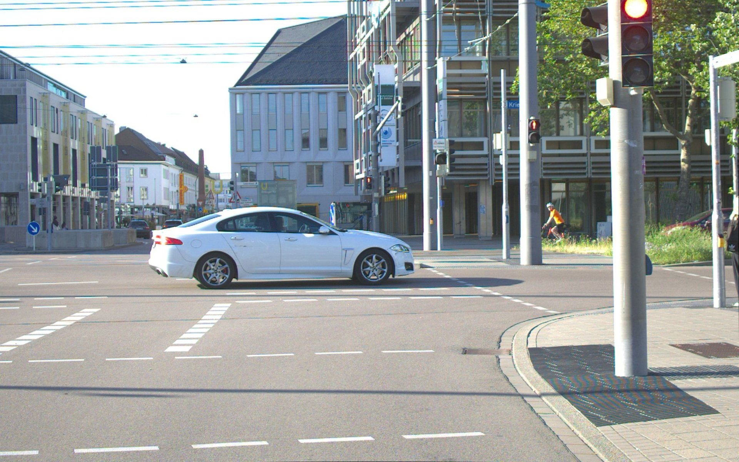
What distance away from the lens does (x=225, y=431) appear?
29.4 ft

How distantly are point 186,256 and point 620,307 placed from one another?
8053 millimetres

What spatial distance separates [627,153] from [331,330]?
53692 mm

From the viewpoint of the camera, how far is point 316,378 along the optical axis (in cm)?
1161

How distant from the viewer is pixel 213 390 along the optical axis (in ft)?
35.4

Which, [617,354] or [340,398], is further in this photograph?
[617,354]

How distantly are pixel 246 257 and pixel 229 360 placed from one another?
10849 millimetres

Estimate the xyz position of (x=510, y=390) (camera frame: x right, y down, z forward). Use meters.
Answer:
(1.20, 1.36, 10.99)

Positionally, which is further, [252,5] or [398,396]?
[252,5]

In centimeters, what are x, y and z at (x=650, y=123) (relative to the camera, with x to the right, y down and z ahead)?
(1427, -516, 6639)

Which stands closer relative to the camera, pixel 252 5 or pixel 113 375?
pixel 113 375

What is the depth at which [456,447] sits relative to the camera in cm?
830

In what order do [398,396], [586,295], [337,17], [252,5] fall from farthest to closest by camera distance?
[337,17] → [252,5] → [586,295] → [398,396]

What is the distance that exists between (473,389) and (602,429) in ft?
6.97

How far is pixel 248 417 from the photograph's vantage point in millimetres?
9429

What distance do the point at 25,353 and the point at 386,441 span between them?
20.1 feet

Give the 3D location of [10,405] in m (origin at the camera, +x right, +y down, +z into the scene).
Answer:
(-2.69, 1.34, 9.95)

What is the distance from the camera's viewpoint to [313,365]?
41.1 ft

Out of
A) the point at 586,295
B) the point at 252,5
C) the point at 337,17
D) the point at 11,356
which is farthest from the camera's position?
the point at 337,17

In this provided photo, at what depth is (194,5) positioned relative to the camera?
112 ft

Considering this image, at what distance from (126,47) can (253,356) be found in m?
21.8

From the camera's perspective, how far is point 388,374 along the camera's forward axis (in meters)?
11.8

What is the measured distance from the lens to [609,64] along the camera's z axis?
5820cm
